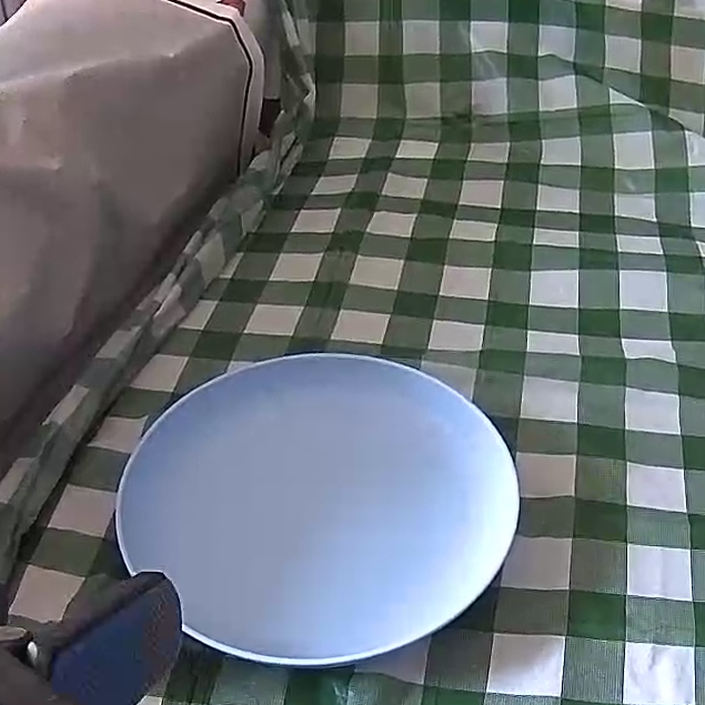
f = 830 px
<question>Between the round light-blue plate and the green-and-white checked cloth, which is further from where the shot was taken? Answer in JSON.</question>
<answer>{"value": "green-and-white checked cloth"}</answer>
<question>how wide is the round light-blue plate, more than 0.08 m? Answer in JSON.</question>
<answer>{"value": true}</answer>
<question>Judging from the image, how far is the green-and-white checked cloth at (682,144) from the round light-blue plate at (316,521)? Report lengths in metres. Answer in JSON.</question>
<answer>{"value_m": 0.435}</answer>
